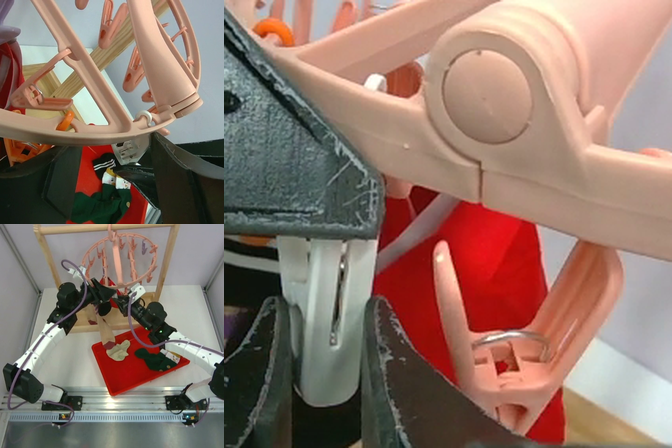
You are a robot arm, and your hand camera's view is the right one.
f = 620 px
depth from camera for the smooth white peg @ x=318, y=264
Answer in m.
Approx. 0.117 m.
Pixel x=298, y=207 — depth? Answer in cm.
Approx. 11.2 cm.
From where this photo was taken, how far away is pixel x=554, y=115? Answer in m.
Approx. 0.099 m.
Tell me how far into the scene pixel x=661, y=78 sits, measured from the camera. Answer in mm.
Approx. 521 mm.
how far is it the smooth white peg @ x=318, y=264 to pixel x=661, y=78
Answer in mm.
Approx. 464 mm.
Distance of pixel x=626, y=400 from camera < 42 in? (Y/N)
Y.
